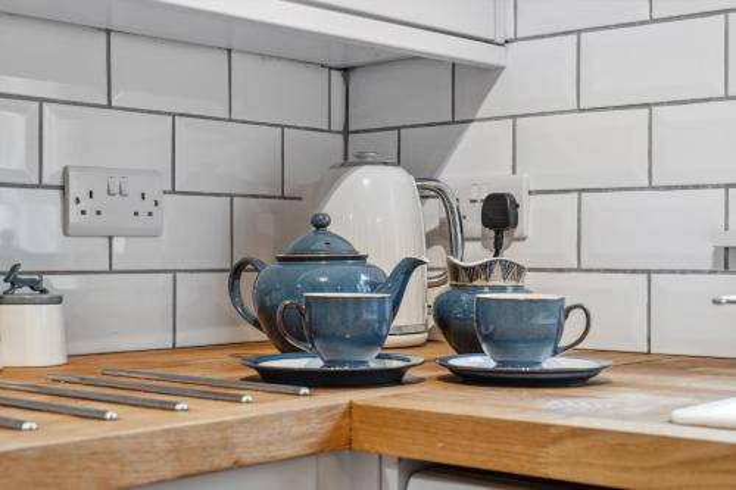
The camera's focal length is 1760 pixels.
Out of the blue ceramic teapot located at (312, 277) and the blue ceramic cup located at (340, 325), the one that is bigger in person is the blue ceramic teapot.
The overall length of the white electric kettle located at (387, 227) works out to 0.23 metres.
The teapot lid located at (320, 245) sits 1.89 metres from the camera.
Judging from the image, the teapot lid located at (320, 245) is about 0.09 metres long.
